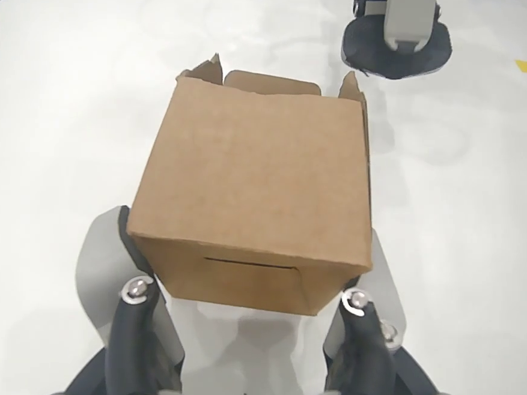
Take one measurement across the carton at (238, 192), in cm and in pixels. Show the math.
Actual size ≈ 7.9 cm
Endpoints: (138, 189), (371, 197)
Apparent size = √((371 − 138)² + (197 − 189)²) = 233 px
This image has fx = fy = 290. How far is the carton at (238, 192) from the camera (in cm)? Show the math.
Depth = focal length × actual size / apparent size = 290 × 7.9 / 233 = 9.8 cm
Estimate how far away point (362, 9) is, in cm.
15.9
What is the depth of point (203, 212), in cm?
9.2
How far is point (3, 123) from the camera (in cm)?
21.2
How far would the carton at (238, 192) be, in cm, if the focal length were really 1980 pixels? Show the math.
Depth = focal length × actual size / apparent size = 1980 × 7.9 / 233 = 67.1 cm
